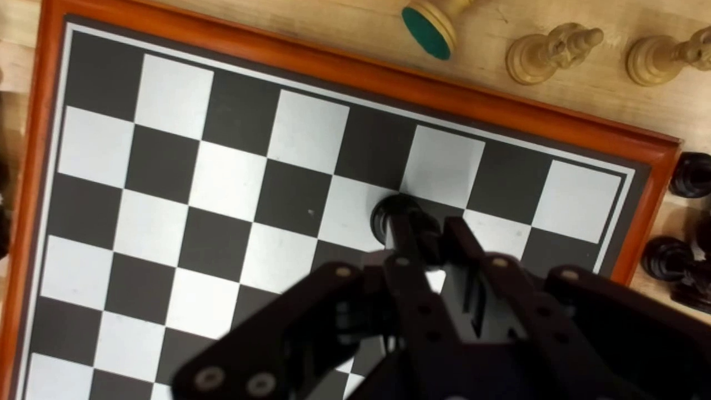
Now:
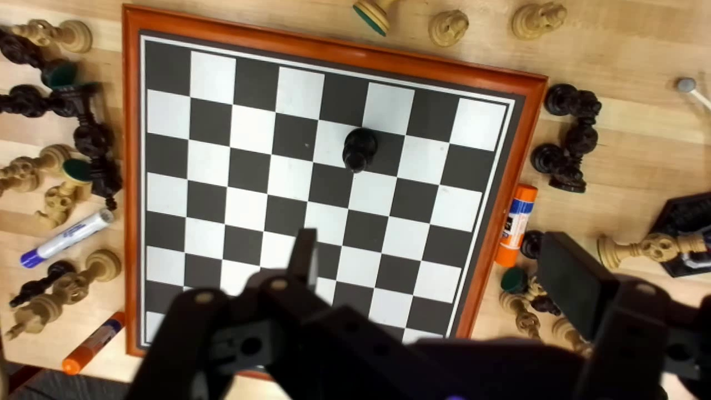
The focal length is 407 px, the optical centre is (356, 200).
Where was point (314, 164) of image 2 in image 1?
[319, 243]
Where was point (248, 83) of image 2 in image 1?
[229, 110]
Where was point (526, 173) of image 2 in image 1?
[635, 279]
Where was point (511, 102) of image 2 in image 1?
[629, 172]
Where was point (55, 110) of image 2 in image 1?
out of view
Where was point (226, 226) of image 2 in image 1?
[168, 330]
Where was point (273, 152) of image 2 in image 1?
[256, 219]
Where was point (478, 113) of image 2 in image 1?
[578, 185]
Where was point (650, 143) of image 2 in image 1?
out of view
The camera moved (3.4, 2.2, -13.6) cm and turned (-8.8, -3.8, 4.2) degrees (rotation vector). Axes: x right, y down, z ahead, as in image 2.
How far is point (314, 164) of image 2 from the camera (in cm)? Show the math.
Match in image 1: (319, 243)
Lens distortion: small
Without the rotation = (319, 243) rotated by (8.8, 3.8, -4.2) degrees = (347, 182)
Parallax in x = 347 − 314 = 33 px
Pixels from centre = 347 − 356 = -9 px
Depth = (focal length × move right − pixels from centre × move ahead) / parallax = (407 × 3.4 − (-9) × (-13.6)) / 33 = (1383.8 − 122.4) / 33 = 1261.4 / 33 = 38.2 cm
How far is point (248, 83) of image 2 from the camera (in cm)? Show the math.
Match in image 1: (229, 110)
Lens distortion: small
Without the rotation = (229, 110) rotated by (8.8, 3.8, -4.2) degrees = (244, 53)
Parallax in y = 53 − 83 = -30 px
Pixels from centre = 53 − 200 = -147 px
Depth = (focal length × move down − pixels from centre × move ahead) / parallax = (407 × 2.2 − (-147) × (-13.6)) / (-30) = (895.4 − 1999.2) / (-30) = -1103.8 / (-30) = 36.8 cm
